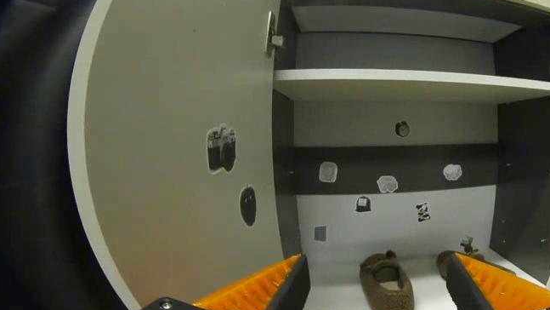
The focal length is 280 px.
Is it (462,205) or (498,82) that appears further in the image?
(462,205)

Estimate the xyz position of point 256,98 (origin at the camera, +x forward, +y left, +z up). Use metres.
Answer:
(0.270, 0.021, 0.063)

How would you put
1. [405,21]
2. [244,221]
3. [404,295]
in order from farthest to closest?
[405,21], [404,295], [244,221]

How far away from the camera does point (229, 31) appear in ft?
0.626

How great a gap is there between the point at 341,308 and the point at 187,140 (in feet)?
1.575

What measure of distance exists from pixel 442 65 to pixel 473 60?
0.296 feet

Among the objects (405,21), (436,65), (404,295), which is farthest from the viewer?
(436,65)

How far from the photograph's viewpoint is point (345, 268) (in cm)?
58.3

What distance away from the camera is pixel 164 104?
131mm

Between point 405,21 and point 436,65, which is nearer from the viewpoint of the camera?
point 405,21

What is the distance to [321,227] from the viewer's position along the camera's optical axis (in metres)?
0.601

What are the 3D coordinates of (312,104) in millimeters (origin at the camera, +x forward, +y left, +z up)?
(574, -78, 123)

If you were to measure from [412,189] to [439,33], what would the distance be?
1.330 feet

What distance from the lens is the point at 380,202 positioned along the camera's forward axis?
0.565 metres

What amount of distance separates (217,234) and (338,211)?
451 mm

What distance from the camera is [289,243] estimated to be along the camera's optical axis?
19.72 inches

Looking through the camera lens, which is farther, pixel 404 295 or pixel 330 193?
pixel 330 193

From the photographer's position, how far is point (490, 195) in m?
0.502

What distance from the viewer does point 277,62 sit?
0.355m

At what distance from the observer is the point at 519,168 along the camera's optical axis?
393 millimetres

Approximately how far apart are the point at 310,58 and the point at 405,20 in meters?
0.227

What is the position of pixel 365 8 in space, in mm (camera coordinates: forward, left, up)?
(369, -128, 274)

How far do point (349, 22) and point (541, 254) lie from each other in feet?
2.139
